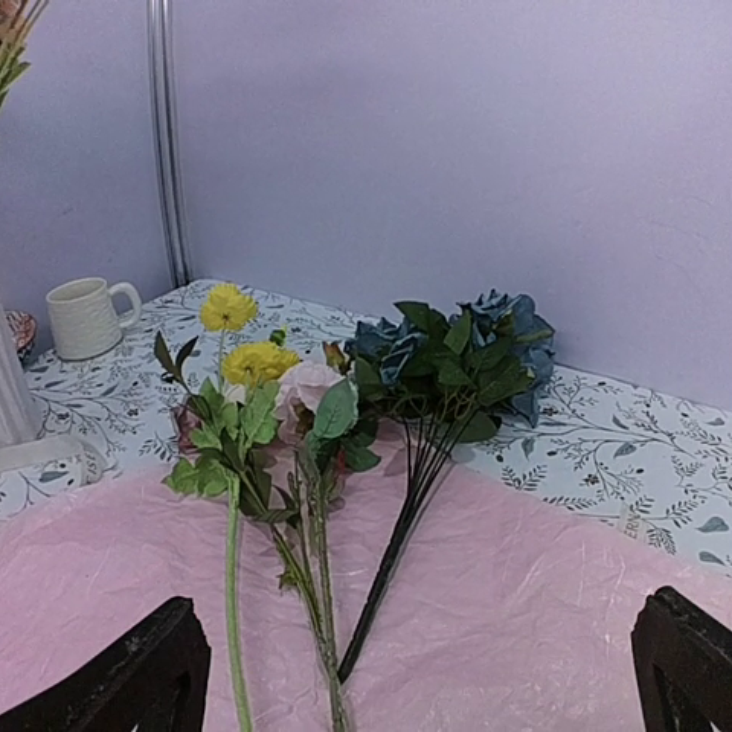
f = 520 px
Given a 5 cm finger opening, is the green leaf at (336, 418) too wide? True or false? -> false
The green leaf is fixed in place; which horizontal direction should the cream mug be shifted to reach it? -> right
quick one: does the pink paper at (511, 609) move right or left to get to the cream mug? -> left
Is the pink paper at (511, 609) positioned nearer to the camera than the cream mug, or farther away from it? Answer with closer or farther. -> closer
With the cream mug as the reference, is the pink paper at (511, 609) down or up on screen? -> down
Moving the green leaf toward the pink paper at (511, 609): up or down, as seen in the picture? -> down
